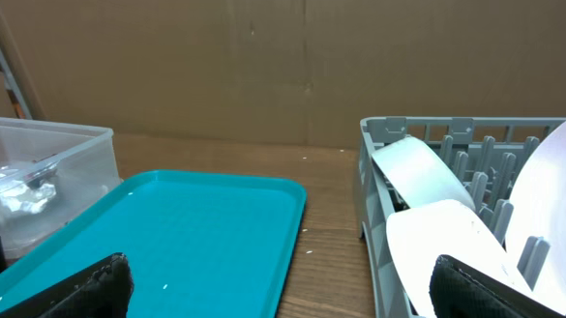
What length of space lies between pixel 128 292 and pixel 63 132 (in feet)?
1.727

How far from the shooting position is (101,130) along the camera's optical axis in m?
0.474

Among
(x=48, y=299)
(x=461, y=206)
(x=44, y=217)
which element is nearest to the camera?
(x=48, y=299)

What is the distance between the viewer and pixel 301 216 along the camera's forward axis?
0.402 metres

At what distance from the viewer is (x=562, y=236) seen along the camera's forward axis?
267 millimetres

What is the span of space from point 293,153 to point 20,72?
763mm

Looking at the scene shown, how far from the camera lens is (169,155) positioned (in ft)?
2.085

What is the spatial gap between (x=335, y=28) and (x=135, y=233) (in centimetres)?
44.6

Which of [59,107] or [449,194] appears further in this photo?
[59,107]

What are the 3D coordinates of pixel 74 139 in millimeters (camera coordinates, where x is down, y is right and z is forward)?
(-31, -339, 503)

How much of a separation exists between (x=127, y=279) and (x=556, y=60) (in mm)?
626

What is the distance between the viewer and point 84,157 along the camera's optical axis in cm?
42.9

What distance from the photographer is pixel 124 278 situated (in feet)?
0.299

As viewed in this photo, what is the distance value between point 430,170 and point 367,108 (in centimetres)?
31.2

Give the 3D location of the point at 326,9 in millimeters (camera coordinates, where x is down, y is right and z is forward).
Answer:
(-253, 73, 526)

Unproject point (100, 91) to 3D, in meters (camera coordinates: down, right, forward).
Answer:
(-0.163, -0.440, 0.744)

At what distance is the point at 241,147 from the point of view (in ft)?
2.150

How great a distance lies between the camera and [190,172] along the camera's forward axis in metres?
0.523

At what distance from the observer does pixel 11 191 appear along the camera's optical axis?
35.0 cm

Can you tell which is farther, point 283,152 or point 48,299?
point 283,152

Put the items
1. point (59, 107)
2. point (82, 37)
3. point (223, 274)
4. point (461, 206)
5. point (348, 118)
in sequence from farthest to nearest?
point (59, 107), point (82, 37), point (348, 118), point (223, 274), point (461, 206)

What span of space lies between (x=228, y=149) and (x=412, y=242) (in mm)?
485

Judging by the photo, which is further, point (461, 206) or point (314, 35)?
point (314, 35)
